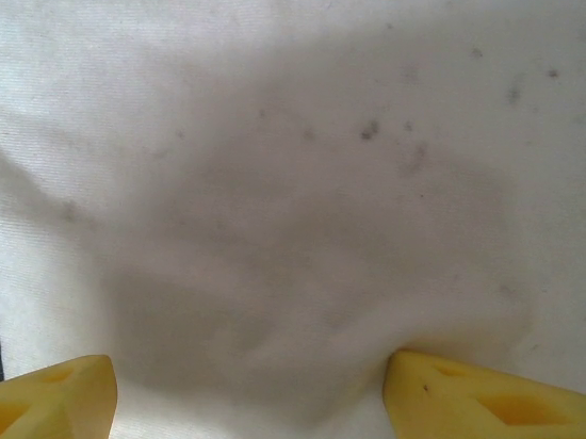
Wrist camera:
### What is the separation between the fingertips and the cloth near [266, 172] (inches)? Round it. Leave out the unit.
2

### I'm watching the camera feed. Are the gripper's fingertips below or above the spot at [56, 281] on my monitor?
below

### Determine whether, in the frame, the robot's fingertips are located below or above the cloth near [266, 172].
below

